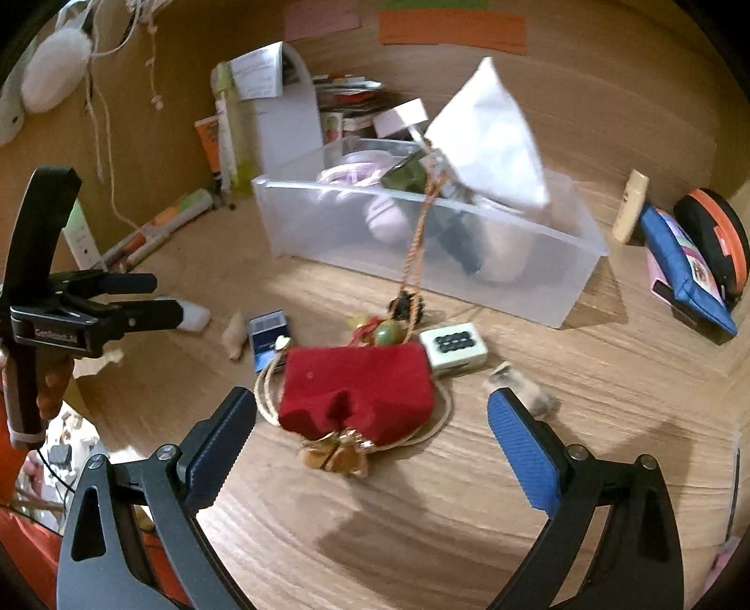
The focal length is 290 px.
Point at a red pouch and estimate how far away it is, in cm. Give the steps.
Pixel: (378, 392)
Opposite edges: (281, 399), (433, 392)
Size in the image = sqrt((433 - 281)^2 + (399 - 392)^2) = 152 px
Real size ≈ 7.4 cm
Distance from the camera = focal length * real size / size in the image = 290 * 7.4 / 152 = 14.1 cm
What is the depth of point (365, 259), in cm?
21.7
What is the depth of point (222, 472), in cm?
7.1
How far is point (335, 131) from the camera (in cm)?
31.1
